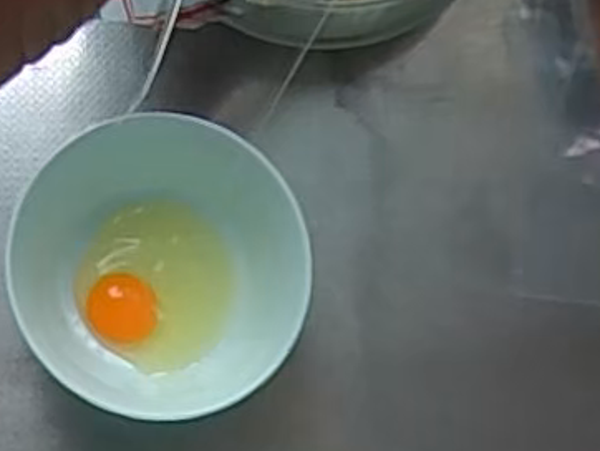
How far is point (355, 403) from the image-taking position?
1.891 ft

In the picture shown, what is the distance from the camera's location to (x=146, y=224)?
0.559 m

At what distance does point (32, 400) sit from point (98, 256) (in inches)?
3.55

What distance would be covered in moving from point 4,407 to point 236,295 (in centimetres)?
14.5

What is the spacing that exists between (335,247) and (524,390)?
0.139 meters

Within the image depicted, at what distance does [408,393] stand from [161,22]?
26.0 centimetres

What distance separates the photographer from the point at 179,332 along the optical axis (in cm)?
54.4

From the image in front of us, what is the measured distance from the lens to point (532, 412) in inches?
23.56

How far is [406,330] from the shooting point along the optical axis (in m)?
0.585

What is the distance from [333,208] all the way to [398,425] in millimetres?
130

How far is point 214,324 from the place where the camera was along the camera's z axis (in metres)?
0.547

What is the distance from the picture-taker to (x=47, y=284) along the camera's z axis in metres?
0.511

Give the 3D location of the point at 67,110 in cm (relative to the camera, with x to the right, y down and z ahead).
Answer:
(-13.6, -6.8, 57.3)

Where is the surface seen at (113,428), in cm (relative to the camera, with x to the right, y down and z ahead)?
(-10.5, 11.5, 54.9)

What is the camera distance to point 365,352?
0.579 m

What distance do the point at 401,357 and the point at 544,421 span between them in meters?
0.092

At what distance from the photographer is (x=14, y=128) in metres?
0.560

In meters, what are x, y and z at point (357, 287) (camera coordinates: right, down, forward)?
(0.032, 0.036, 0.580)
